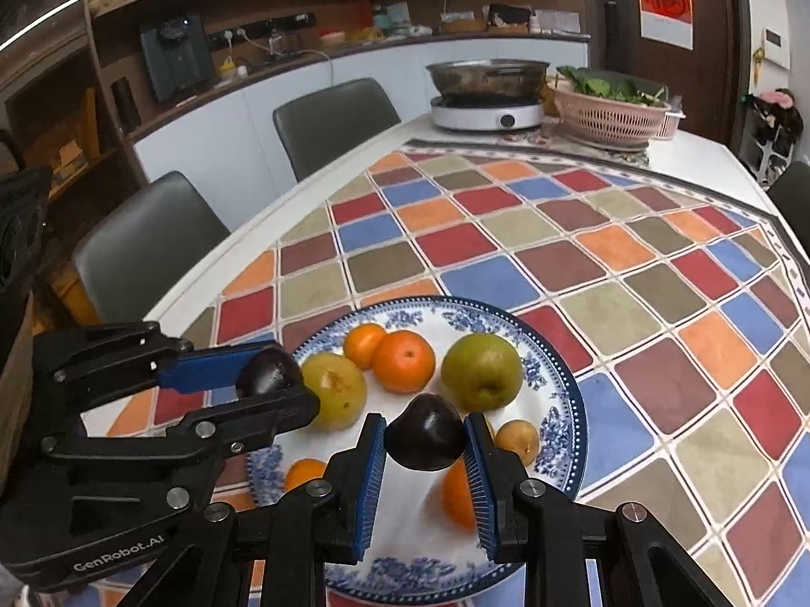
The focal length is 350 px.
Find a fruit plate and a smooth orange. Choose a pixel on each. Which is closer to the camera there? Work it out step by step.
Fruit plate: at (420, 557), depth ≈ 15.3 cm
Smooth orange: at (405, 358), depth ≈ 21.5 cm
Depths: 15.3 < 21.5
Closer: fruit plate
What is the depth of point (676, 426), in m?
0.182
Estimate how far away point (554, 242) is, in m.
0.329
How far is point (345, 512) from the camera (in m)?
0.074
